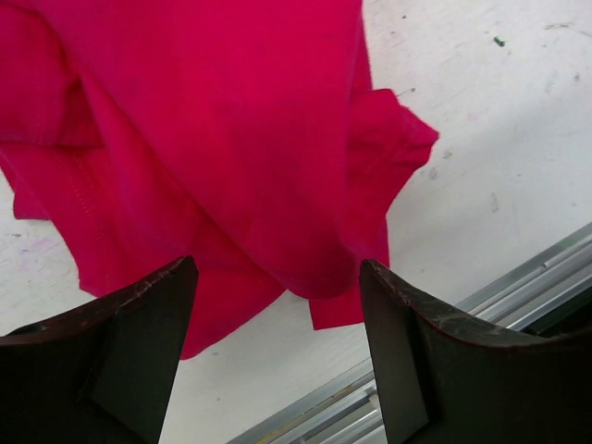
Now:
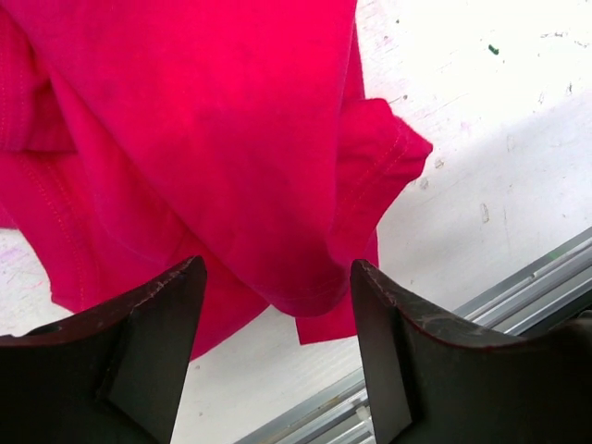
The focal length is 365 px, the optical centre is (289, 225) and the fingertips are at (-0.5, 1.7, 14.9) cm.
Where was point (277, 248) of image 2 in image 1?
[291, 231]
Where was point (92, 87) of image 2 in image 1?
[119, 84]
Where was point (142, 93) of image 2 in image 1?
[165, 90]
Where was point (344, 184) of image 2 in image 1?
[354, 172]
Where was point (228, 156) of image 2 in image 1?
[244, 147]
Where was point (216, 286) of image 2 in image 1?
[235, 270]
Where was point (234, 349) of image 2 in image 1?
[251, 334]
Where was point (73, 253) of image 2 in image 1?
[99, 243]
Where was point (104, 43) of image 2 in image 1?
[130, 43]
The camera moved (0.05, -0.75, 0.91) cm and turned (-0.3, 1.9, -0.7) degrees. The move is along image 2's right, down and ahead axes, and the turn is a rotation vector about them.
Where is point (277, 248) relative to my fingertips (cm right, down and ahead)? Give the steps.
In image 1: (291, 231)
Lens distortion: small
Corrected for the turn = (291, 231) rotated by (0.3, -1.9, 0.7) degrees = (279, 229)
Parallax in y = 229 - 248 = -19 px
Pixels from centre = 229 - 225 = 4 px
Depth = (focal length · move down - pixels from centre · move ahead) / parallax = (365 · (-0.75) - 4 · 0.91) / (-19) = (-273.75 - 3.64) / (-19) = -277.39 / (-19) = 14.6 cm
Right of the camera = (x - centre x) · depth / focal length = (277 - 289) · 14.6 / 365 = -0.5 cm
Down from the camera = (y - centre y) · depth / focal length = (248 - 225) · 14.6 / 365 = 0.9 cm
Offset = (right, down, depth) - fingertips = (-0.5, 0.9, 14.6) - (-0.5, 1.7, 14.9) = (0.0, -0.8, -0.3) cm
Would closing now pinch that exact spot? yes
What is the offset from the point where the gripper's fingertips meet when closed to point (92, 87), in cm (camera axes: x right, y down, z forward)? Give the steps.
In image 1: (119, 84)
Lens distortion: small, but the shift is too small to rely on once the turn is undone
Depth by eye ≈ 14.2 cm
Right of the camera ≈ -7.8 cm
Down from the camera ≈ -5.5 cm
Offset = (right, down, depth) - fingertips = (-7.8, -5.5, 14.2) - (-0.5, 1.7, 14.9) = (-7.3, -7.2, -0.7) cm
Would closing now pinch that exact spot? no
